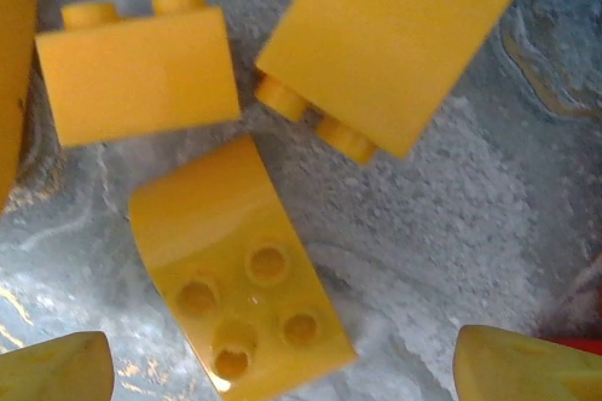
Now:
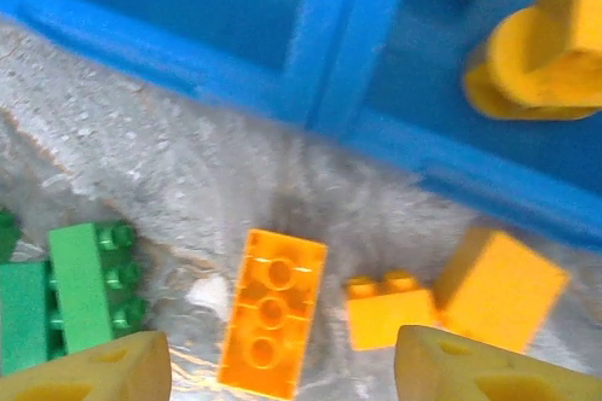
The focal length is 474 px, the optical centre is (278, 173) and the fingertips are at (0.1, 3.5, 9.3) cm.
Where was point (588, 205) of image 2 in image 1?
out of view
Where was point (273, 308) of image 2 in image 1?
out of view
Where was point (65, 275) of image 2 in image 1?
out of view
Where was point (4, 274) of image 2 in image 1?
out of view
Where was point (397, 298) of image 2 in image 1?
[153, 31]
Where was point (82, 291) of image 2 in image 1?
out of view
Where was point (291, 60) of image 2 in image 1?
out of view
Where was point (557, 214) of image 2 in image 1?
out of view
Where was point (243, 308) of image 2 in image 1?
out of view
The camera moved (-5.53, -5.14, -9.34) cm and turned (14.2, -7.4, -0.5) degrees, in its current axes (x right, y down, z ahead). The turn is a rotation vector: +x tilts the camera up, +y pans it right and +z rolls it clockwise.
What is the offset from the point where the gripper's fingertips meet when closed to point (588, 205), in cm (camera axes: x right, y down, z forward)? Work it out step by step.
Match in image 1: out of view, so can't triangulate
Depth by eye: about 15.3 cm
Right of the camera = (x - centre x) * depth / focal length = (588 - 278) * 15.3 / 474 = 10.0 cm
Down from the camera = (y - centre y) * depth / focal length = (205 - 173) * 15.3 / 474 = 1.0 cm
Offset = (right, down, depth) - fingertips = (10.0, 1.0, 15.3) - (0.1, 3.5, 9.3) = (9.9, -2.5, 6.0) cm
Between the fingers? no
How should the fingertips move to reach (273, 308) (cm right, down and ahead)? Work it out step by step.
Match in image 1: out of view, so can't triangulate
Depth by eye: about 19.1 cm
Right of the camera = (x - centre x) * depth / focal length = (273 - 278) * 19.1 / 474 = -0.2 cm
Down from the camera = (y - centre y) * depth / focal length = (308 - 173) * 19.1 / 474 = 5.4 cm
Offset = (right, down, depth) - fingertips = (-0.2, 5.4, 19.1) - (0.1, 3.5, 9.3) = (-0.3, 1.9, 9.8) cm
Between the fingers? no
